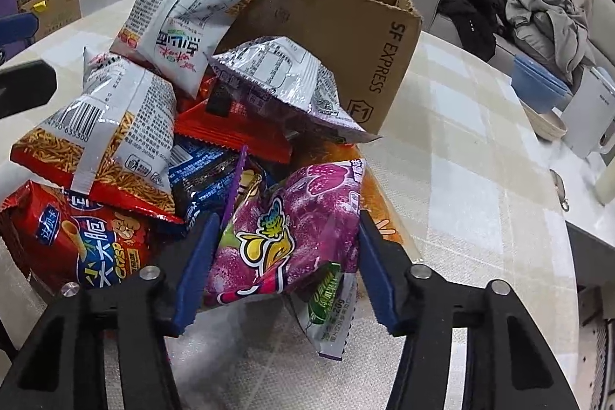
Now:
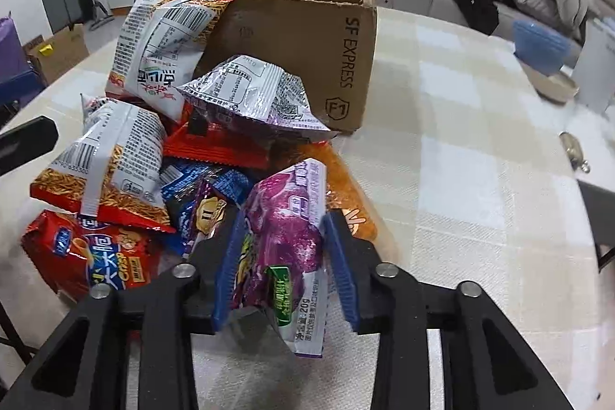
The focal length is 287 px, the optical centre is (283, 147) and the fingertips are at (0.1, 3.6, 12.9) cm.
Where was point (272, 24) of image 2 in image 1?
[312, 12]
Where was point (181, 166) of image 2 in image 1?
[190, 147]
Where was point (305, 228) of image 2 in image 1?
[356, 227]
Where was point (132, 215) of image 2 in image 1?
[133, 197]
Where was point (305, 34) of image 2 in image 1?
[348, 28]
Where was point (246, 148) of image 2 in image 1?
[269, 139]
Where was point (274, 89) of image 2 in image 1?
[314, 79]
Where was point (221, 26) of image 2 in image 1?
[255, 3]
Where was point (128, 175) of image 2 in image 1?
[137, 150]
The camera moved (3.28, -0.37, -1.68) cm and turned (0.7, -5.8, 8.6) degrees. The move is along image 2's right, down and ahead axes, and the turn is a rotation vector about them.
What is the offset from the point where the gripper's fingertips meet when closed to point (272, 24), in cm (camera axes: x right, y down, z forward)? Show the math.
In image 1: (312, 12)
Lens distortion: small
Corrected for the turn = (312, 12) rotated by (-0.7, 5.8, -8.6) degrees = (321, 10)
Parallax in x = 321 - 272 = 49 px
Pixels from centre = 321 - 283 = 38 px
Depth = (focal length · move right - pixels from centre · move ahead) / parallax = (287 · 3.28 - 38 · (-1.68)) / 49 = (941.36 - (-63.84)) / 49 = 1005.2 / 49 = 20.5 cm
Right of the camera ≈ -0.9 cm
Down from the camera ≈ -9.3 cm
Offset = (right, down, depth) - fingertips = (-0.9, -9.3, 20.5) - (0.1, 3.6, 12.9) = (-1.0, -12.9, 7.6) cm
Between the fingers? no
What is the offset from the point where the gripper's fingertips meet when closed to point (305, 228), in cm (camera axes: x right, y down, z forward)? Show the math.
In image 1: (356, 227)
Lens distortion: small
Corrected for the turn = (356, 227) rotated by (-0.7, 5.8, -8.6) degrees = (400, 219)
Parallax in x = 400 - 305 = 95 px
Pixels from centre = 400 - 283 = 117 px
Depth = (focal length · move right - pixels from centre · move ahead) / parallax = (287 · 3.28 - 117 · (-1.68)) / 95 = (941.36 - (-196.56)) / 95 = 1137.92 / 95 = 12.0 cm
Right of the camera = (x - centre x) · depth / focal length = (305 - 283) · 12.0 / 287 = 0.9 cm
Down from the camera = (y - centre y) · depth / focal length = (228 - 147) · 12.0 / 287 = 3.4 cm
Offset = (right, down, depth) - fingertips = (0.9, 3.4, 12.0) - (0.1, 3.6, 12.9) = (0.8, -0.2, -0.9) cm
Between the fingers? yes
